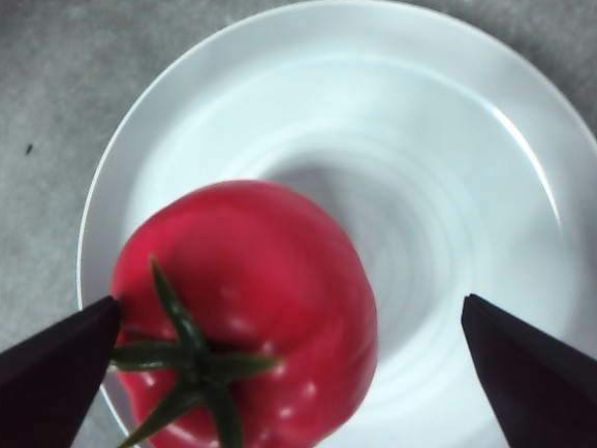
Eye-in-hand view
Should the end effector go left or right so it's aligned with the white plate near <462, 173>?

Right.

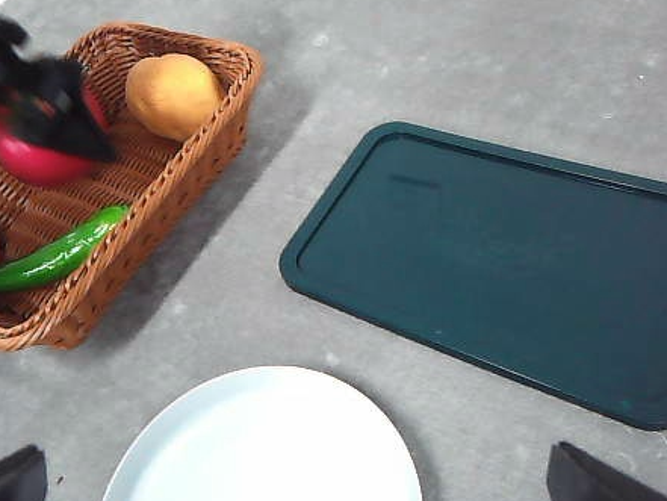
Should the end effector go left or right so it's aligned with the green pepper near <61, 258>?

Left.

